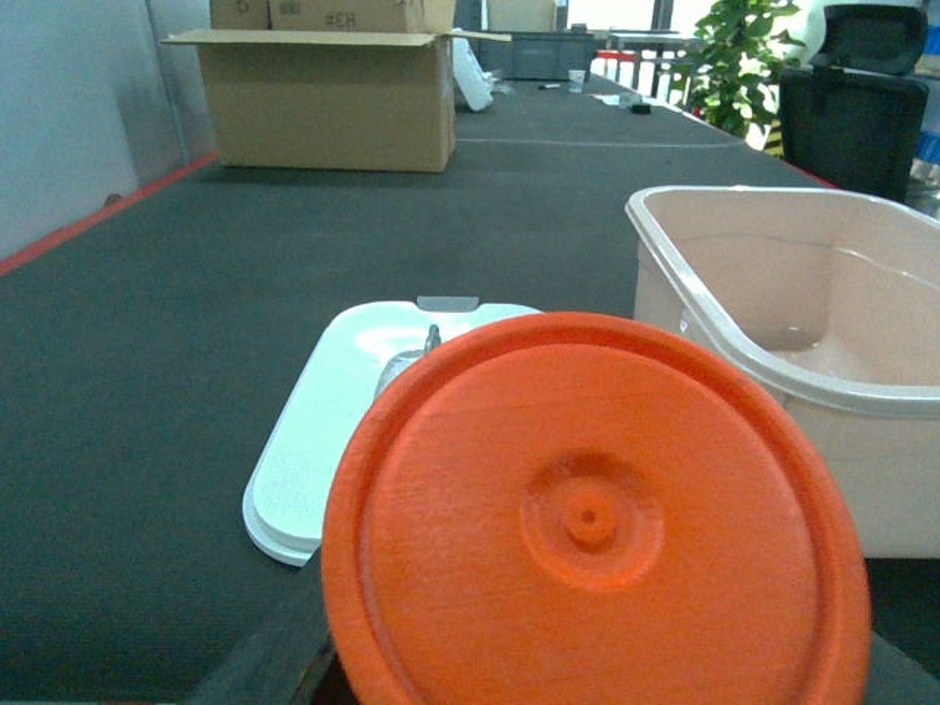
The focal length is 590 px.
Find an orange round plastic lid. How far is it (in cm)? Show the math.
Pixel: (579, 514)
Endpoints: (328, 509), (845, 509)
Apparent size = 845 − 328 = 517 px
Actual size ≈ 5.6 cm
Depth = focal length × actual size ÷ apparent size = 590 × 5.6 ÷ 517 = 6.4 cm
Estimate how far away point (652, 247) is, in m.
0.411
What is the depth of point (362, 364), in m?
0.533
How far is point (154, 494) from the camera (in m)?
0.401
